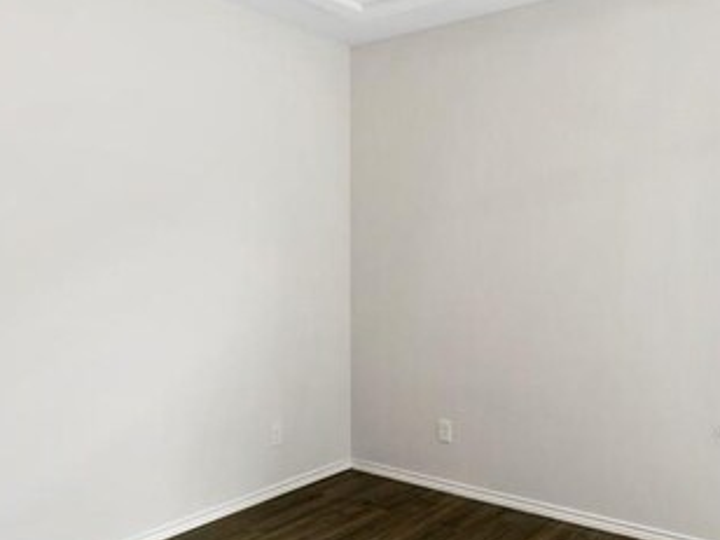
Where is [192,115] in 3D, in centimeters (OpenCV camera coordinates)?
(-86, -80, 369)

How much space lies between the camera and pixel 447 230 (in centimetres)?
416

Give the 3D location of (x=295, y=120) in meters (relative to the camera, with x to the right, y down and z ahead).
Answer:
(-0.38, -0.90, 4.26)

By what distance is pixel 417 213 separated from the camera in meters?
4.30

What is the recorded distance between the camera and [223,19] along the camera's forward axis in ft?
12.4

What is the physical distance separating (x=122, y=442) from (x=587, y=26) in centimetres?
304

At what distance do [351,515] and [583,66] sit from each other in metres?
2.63

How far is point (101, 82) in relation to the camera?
328 cm

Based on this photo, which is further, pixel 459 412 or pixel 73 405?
pixel 459 412

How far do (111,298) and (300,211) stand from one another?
1.34m

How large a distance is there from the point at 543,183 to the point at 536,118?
0.35 metres

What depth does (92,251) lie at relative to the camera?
3.27 m

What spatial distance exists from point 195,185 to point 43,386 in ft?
3.96

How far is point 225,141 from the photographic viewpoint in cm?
386

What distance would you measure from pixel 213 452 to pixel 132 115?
177 centimetres

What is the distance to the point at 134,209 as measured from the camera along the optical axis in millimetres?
3437

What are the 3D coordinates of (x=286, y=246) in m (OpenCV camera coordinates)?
(-0.43, -0.15, 4.24)

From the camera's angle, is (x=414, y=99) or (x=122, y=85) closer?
(x=122, y=85)

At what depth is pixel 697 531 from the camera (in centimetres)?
331

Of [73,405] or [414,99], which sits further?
[414,99]

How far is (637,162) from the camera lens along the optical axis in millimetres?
3412
